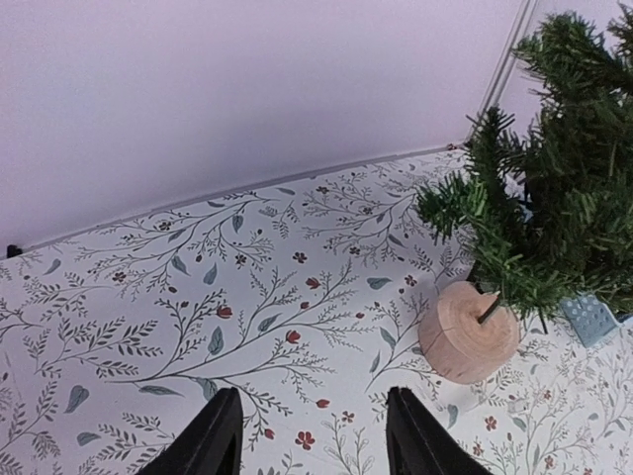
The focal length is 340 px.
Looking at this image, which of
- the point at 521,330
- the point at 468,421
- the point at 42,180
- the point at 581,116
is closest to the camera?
the point at 581,116

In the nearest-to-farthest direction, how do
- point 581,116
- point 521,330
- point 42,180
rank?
1. point 581,116
2. point 42,180
3. point 521,330

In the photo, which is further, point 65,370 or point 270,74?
point 270,74

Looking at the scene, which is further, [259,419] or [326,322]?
[326,322]

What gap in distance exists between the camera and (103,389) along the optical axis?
242 mm

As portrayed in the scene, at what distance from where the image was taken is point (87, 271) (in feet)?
1.06

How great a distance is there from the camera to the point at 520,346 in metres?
0.36

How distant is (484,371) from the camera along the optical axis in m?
0.30

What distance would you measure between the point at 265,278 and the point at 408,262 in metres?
0.19

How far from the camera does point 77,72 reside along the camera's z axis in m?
0.26

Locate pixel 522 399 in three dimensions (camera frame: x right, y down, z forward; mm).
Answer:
(243, 193, 307)

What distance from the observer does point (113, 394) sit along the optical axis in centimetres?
24.2

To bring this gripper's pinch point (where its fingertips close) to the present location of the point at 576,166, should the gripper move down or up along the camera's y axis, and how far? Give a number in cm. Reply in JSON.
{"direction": "up", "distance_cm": 9.0}

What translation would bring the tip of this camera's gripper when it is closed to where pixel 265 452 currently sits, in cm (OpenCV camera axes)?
(-4.0, 13.1, 14.6)

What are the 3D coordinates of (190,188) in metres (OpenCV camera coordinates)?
(-0.174, -0.063, 0.453)

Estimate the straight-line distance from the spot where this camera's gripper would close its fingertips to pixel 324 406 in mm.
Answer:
214

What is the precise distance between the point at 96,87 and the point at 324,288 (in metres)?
0.34

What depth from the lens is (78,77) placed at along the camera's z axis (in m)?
0.27

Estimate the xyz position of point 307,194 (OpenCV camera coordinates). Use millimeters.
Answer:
(-9, -57, 496)

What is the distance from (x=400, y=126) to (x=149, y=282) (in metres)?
0.53

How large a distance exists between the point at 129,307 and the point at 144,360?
64mm

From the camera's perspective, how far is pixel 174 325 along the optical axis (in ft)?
1.01

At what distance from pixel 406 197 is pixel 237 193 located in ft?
0.90

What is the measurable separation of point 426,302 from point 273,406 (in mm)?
222

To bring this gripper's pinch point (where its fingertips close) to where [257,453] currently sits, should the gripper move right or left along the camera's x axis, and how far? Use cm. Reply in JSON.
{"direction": "left", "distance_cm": 4.7}

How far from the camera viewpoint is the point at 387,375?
313 millimetres

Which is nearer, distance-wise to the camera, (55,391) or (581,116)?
(581,116)
